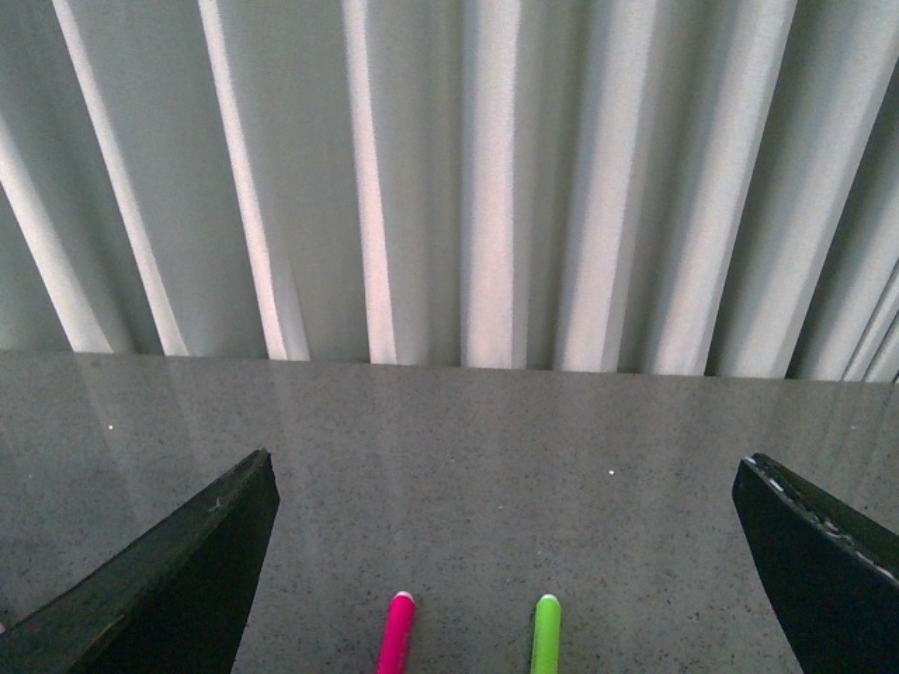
### Say whether the arm needs to shift left or right to align with the green pen at pixel (548, 618). Tell me briefly.
The green pen at pixel (548, 618) lies to the gripper's right.

### Determine if the end effector, advanced 0.4 m along its pointing direction, would still be short of the green pen at pixel (548, 618). (yes/no)
no

